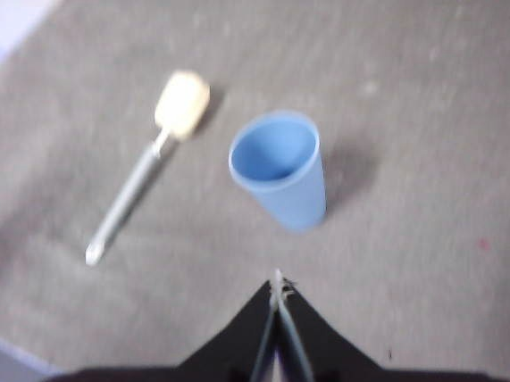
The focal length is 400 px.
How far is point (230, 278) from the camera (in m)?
0.418
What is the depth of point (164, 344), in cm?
40.2
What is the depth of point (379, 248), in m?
0.390
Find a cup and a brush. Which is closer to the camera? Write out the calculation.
Cup: at (281, 166), depth ~ 40.4 cm
Brush: at (146, 170), depth ~ 52.1 cm
Comparison: 40.4 < 52.1
Closer to the camera: cup
